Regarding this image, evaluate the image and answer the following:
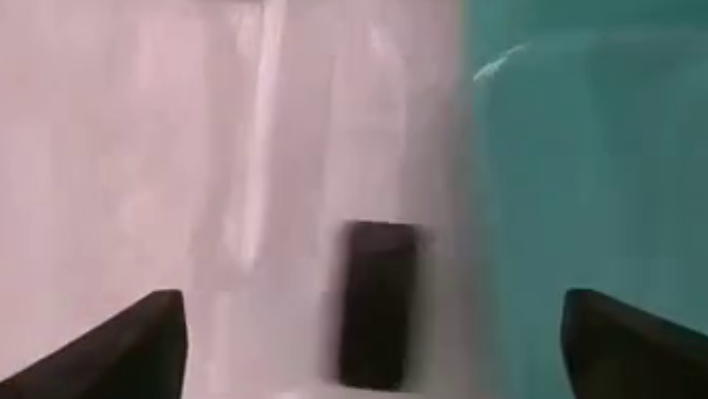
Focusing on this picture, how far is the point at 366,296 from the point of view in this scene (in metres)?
0.316

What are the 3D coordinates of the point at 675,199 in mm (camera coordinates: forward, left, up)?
(321, -147, 0)

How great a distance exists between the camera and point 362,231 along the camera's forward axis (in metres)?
0.321

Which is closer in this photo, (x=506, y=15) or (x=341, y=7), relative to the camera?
(x=506, y=15)

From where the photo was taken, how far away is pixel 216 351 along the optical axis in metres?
0.312

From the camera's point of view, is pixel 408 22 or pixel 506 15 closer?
pixel 506 15

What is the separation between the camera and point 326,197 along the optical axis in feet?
1.062

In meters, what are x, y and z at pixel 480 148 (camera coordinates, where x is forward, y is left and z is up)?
(0.325, -0.059, 0.024)

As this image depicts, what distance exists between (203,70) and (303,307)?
0.125m

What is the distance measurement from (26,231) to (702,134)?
32.2 cm

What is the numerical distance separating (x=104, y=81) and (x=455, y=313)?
20.3 centimetres

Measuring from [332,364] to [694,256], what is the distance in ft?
0.561

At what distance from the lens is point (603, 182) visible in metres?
0.321

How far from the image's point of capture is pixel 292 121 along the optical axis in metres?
0.329

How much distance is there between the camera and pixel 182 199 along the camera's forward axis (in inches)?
12.71

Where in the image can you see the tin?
(375, 305)

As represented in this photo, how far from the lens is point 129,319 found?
8.8cm
